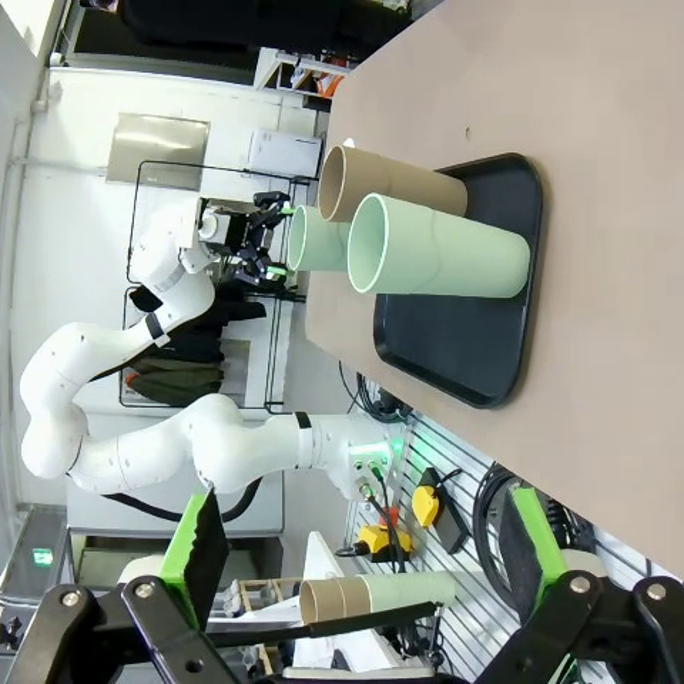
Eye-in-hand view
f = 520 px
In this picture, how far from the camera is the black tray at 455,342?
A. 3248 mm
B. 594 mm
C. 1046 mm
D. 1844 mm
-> B.
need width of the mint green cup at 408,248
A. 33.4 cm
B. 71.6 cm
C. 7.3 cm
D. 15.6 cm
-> C.
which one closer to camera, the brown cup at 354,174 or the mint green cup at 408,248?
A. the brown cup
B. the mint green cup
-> B.
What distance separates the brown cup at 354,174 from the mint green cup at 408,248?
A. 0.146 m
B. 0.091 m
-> A.
